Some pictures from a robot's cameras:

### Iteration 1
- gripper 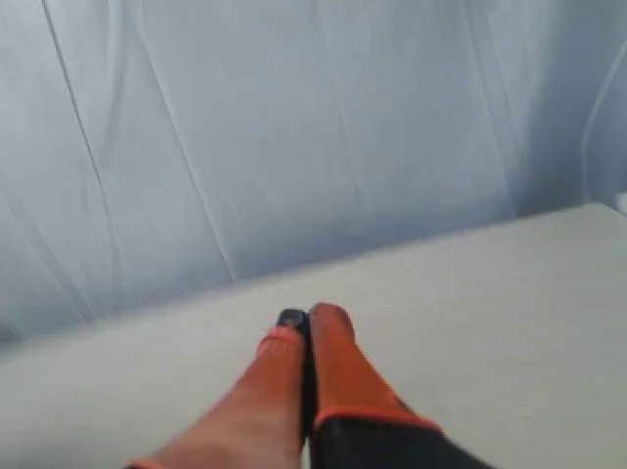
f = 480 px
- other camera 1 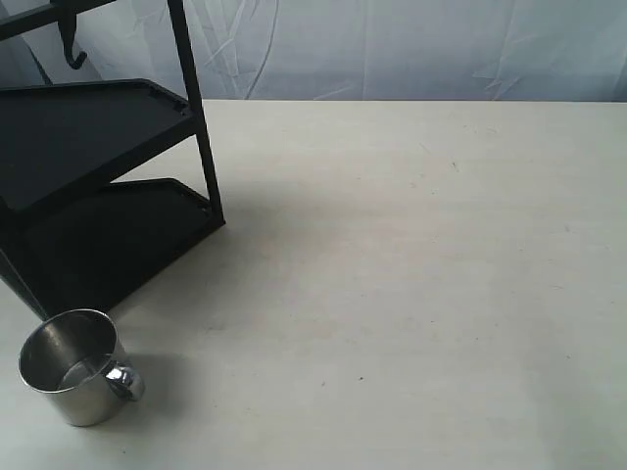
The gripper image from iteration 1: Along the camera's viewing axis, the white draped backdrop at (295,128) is 688 mm out.
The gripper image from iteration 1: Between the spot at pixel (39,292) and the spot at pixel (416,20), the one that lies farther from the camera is the spot at pixel (39,292).

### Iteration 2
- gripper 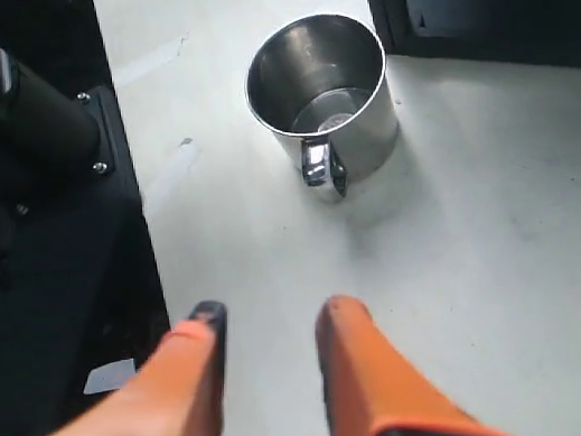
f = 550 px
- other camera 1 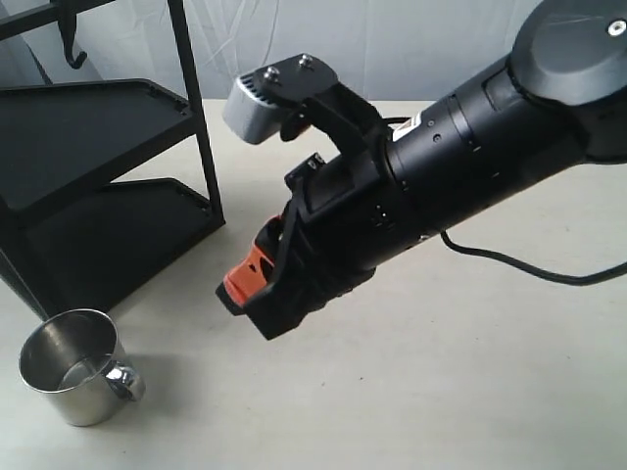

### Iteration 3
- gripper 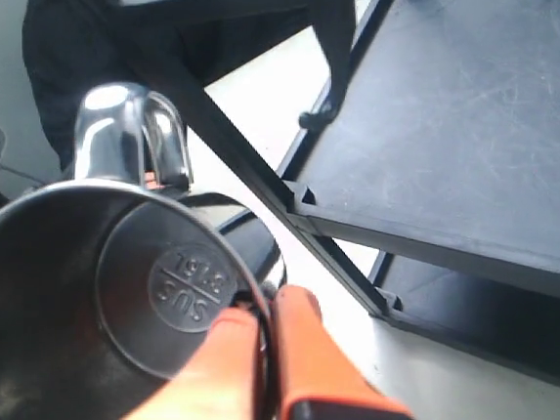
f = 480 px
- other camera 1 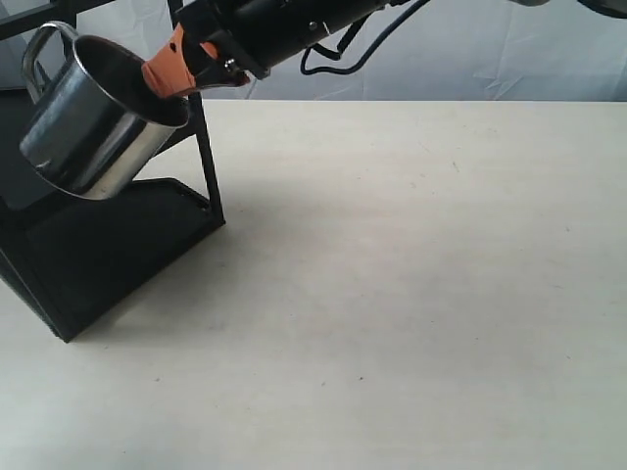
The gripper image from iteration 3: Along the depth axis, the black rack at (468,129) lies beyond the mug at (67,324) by 127 mm.
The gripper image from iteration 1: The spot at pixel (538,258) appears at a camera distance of 538 mm.
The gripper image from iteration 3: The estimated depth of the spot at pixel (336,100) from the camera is 179 mm.
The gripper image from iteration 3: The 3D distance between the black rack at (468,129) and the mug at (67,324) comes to 227 mm.
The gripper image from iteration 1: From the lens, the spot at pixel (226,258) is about 769 mm away.
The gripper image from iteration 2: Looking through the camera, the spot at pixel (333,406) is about 110 mm away.
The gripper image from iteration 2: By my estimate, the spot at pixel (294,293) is 353 mm from the camera.
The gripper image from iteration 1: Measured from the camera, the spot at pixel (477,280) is 524 mm away.
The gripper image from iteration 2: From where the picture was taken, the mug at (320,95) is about 392 mm away.
